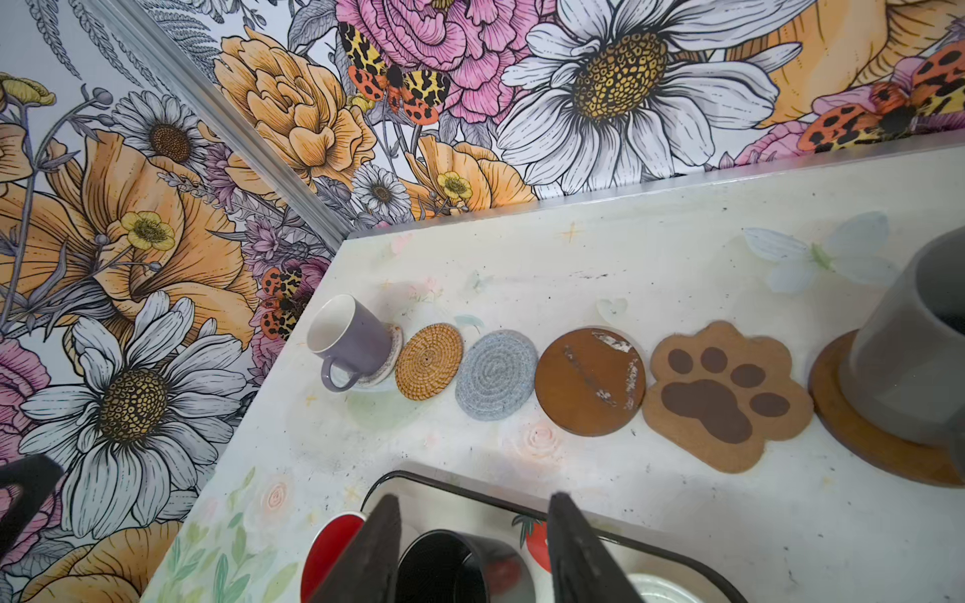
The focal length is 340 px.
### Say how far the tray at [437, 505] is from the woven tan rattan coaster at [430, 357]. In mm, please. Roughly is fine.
177 millimeters

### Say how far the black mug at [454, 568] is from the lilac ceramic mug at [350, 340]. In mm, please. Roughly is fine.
272 millimeters

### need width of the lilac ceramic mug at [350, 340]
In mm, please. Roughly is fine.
88 millimeters

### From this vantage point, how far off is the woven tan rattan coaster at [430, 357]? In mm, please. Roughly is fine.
469 millimeters

